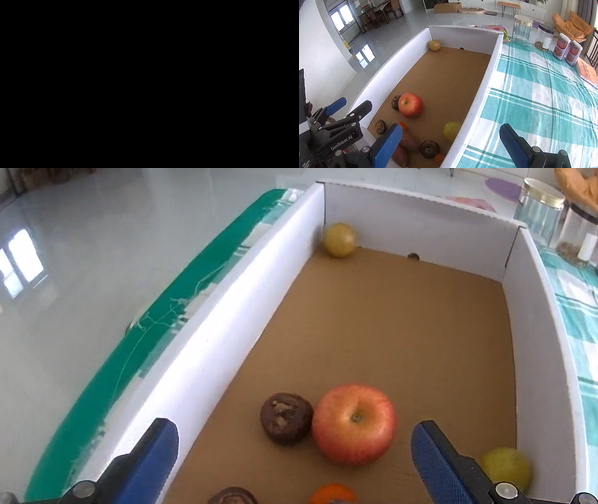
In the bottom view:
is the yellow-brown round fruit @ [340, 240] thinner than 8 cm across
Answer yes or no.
Yes.
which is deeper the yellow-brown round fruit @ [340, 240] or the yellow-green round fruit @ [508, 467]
The yellow-brown round fruit lies farther out.
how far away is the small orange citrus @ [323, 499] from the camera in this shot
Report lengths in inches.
The camera is 8.4 in from the small orange citrus @ [323, 499].
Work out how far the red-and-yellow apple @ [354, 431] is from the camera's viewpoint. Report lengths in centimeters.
I'd say 22.5 cm.
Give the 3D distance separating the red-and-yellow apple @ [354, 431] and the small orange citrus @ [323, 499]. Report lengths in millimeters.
Just about 55 mm.
